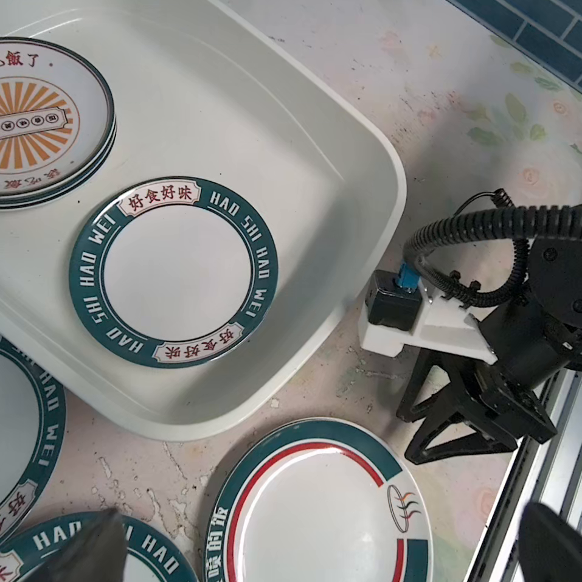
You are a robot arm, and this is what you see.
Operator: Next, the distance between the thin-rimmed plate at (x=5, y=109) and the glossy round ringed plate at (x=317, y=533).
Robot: 469 mm
